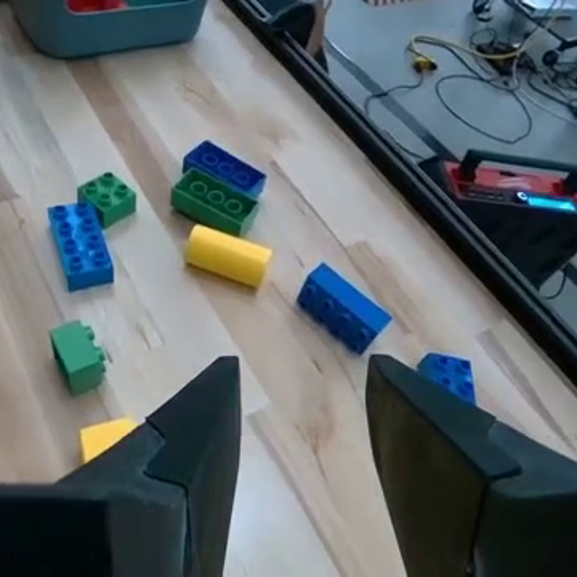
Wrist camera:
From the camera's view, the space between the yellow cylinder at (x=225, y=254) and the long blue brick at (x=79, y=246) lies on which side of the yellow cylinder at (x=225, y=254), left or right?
left
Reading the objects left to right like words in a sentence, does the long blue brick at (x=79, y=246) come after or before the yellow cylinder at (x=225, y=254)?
before
